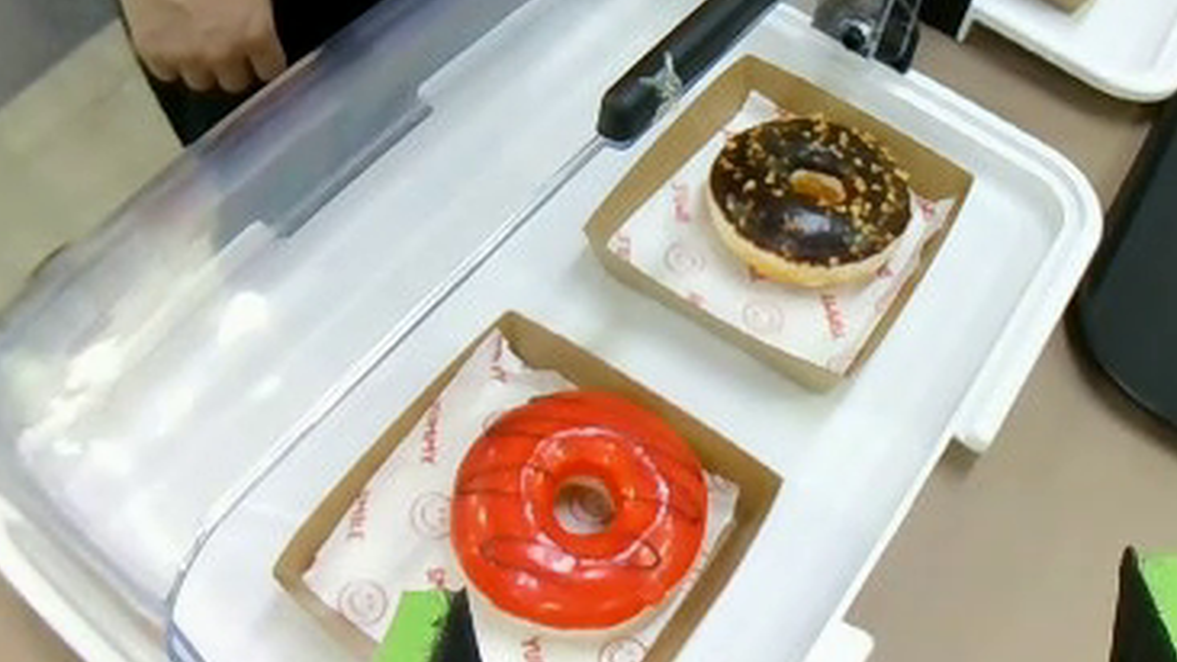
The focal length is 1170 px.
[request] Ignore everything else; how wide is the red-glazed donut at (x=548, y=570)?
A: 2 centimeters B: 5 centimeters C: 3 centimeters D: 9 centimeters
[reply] D
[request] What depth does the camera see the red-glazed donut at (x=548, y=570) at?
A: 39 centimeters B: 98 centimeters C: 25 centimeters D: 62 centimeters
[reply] A
